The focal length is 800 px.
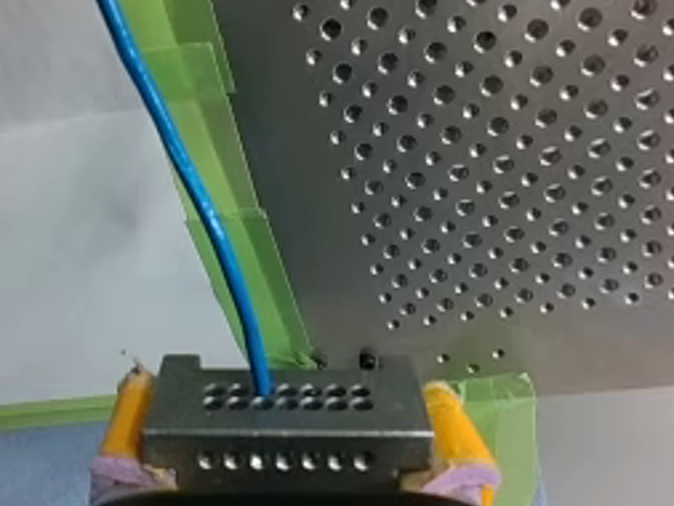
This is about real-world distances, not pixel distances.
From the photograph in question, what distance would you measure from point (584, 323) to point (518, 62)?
0.502 feet

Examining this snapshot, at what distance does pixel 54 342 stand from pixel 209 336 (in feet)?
0.340

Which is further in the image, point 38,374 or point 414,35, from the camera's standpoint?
point 38,374

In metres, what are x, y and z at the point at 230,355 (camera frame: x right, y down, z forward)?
(-0.064, 0.062, 0.478)

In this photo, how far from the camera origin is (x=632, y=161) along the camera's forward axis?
0.371 metres

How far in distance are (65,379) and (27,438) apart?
5.37 inches

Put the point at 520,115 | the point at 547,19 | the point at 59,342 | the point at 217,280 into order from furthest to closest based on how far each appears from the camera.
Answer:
the point at 59,342
the point at 217,280
the point at 520,115
the point at 547,19

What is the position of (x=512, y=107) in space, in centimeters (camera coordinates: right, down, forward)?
(7.6, -6.2, 35.7)

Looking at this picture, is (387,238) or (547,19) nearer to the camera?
(547,19)

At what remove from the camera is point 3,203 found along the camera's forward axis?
1.405ft

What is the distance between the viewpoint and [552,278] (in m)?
0.412

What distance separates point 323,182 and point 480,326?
0.398ft

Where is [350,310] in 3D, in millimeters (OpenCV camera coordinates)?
(7, 32, 441)

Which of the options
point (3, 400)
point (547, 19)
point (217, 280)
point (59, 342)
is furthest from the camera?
point (3, 400)

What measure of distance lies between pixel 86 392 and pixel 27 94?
0.714 feet

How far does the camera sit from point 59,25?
0.356 m

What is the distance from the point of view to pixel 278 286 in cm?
43.5

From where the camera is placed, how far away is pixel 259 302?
0.444 meters

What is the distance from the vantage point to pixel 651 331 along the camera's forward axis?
428 millimetres

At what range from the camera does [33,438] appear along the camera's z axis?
61.3cm

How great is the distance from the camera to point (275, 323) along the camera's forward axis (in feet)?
1.488

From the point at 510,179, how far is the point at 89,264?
232mm

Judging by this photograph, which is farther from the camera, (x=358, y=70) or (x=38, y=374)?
(x=38, y=374)
